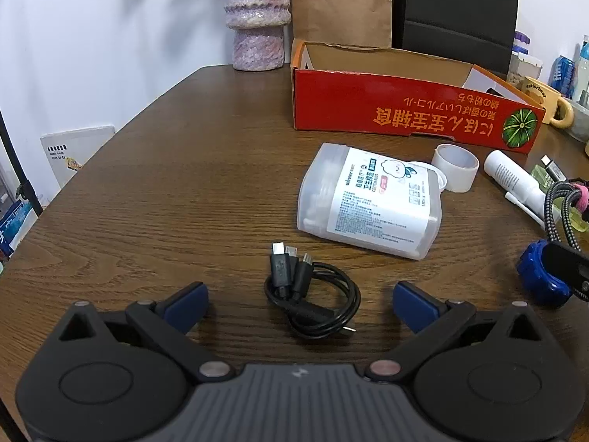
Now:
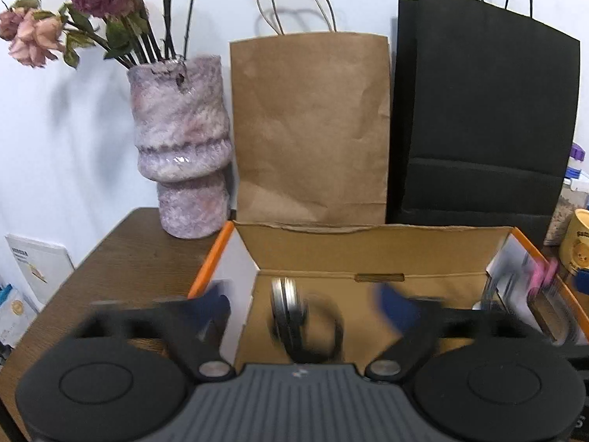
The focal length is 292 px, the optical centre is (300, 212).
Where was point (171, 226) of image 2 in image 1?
[246, 61]
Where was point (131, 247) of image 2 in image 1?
[213, 78]
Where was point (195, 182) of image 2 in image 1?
[268, 31]
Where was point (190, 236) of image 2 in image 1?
[260, 68]
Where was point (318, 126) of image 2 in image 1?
[349, 2]
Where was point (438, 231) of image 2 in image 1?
[424, 56]
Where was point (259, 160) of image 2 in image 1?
[309, 23]
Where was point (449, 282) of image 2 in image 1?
hidden
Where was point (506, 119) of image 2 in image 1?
[464, 5]
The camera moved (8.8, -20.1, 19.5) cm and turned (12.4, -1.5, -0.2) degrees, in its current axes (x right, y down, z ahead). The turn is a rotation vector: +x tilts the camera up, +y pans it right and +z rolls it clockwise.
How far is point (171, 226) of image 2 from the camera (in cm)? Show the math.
Same point in image 1: (246, 61)
Lens distortion: too large to triangulate
Depth ≈ 38.4 cm
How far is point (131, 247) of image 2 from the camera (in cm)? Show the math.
Same point in image 1: (213, 78)
Lens distortion: too large to triangulate
Depth ≈ 37.2 cm
